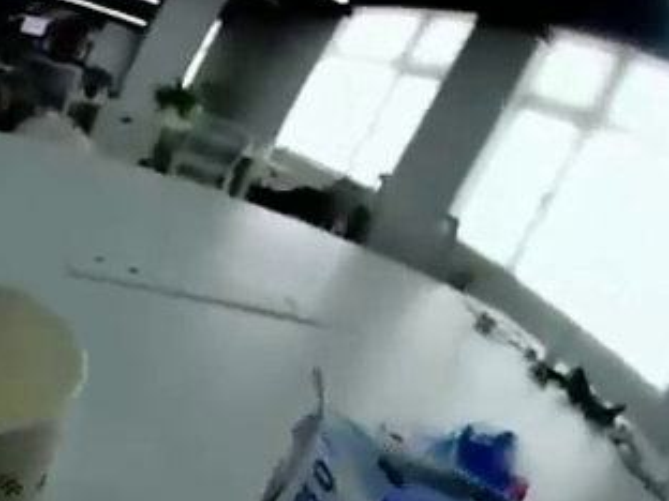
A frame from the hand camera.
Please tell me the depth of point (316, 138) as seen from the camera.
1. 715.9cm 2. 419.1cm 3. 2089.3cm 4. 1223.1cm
2
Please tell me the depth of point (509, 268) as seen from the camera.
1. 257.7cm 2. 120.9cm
1
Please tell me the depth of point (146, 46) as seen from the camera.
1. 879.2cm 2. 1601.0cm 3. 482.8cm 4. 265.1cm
3
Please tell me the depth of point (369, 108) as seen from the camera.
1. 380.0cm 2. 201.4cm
1
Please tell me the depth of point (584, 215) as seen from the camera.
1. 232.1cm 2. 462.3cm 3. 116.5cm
1
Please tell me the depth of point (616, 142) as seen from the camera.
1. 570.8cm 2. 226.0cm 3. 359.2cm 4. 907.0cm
2
